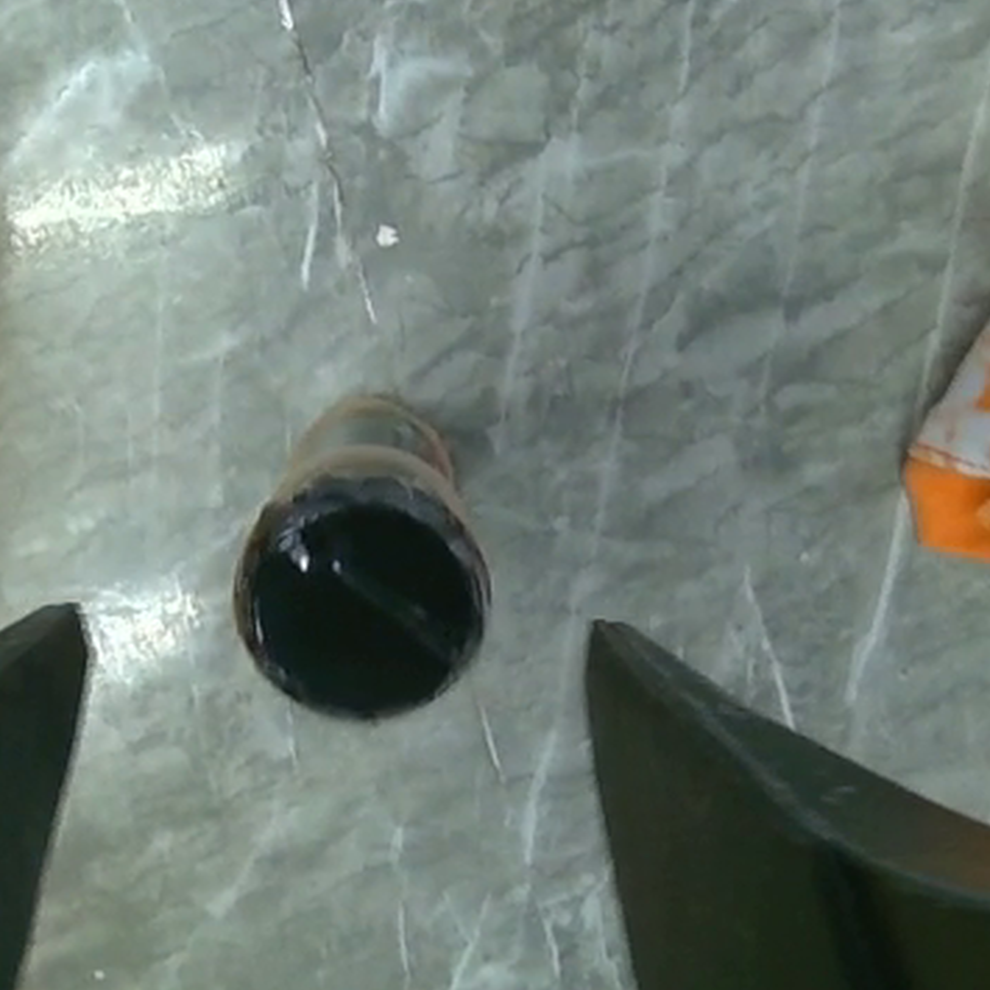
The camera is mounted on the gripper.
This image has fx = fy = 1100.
Before I pick it up, is the dark round cap at x=361, y=598 wider than 1.8 cm?
Answer: Yep.
How far away does the dark round cap at x=361, y=598 sit from the point where this was shot, in centimetres? Use a full sentence.
Answer: The z-distance from the camera to the dark round cap at x=361, y=598 is 17.0 cm.
